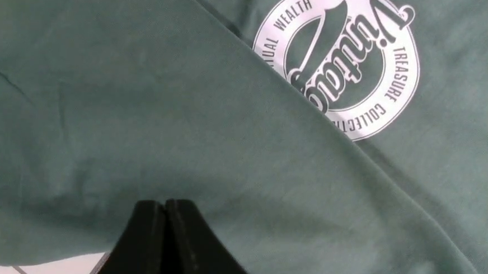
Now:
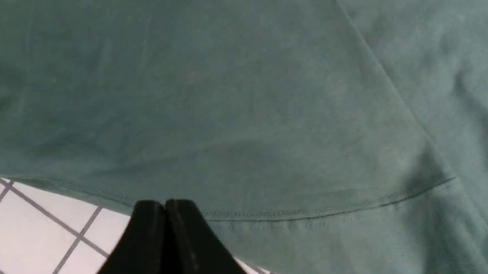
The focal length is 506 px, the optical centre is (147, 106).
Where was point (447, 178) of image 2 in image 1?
out of view
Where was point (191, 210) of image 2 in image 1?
on the gripper
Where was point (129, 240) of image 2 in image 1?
on the gripper
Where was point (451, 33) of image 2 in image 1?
out of view
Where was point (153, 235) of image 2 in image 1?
on the gripper
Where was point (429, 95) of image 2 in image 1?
out of view
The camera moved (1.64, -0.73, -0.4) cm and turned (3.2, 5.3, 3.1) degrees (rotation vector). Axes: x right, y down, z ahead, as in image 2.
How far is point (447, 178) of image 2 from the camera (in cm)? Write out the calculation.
Same point in image 1: out of view, so can't triangulate
Depth by eye: about 26.9 cm
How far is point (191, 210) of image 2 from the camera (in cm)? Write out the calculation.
Same point in image 1: it moves with the camera, so can't triangulate
Depth by eye: about 10.8 cm
